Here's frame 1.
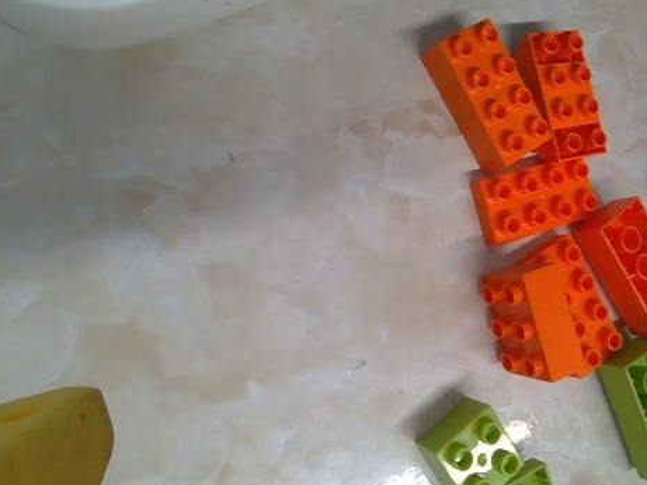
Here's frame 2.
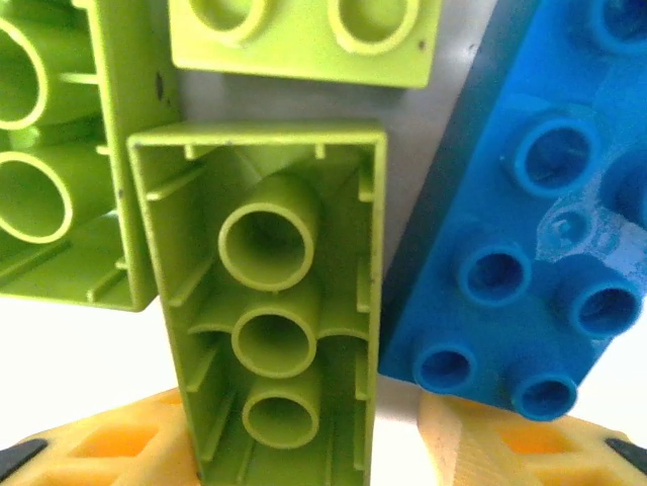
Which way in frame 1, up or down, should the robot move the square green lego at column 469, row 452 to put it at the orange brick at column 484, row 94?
up
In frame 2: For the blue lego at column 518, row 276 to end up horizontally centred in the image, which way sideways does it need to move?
left
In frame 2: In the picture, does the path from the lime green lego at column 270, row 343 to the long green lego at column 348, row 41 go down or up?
up
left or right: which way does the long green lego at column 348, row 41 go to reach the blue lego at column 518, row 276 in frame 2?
right
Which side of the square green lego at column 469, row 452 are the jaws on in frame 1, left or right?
left
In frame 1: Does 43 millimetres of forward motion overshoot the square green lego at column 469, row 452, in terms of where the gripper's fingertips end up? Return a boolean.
false
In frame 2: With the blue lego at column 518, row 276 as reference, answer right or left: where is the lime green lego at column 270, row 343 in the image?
left
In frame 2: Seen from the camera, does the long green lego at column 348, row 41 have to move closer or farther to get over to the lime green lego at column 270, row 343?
farther
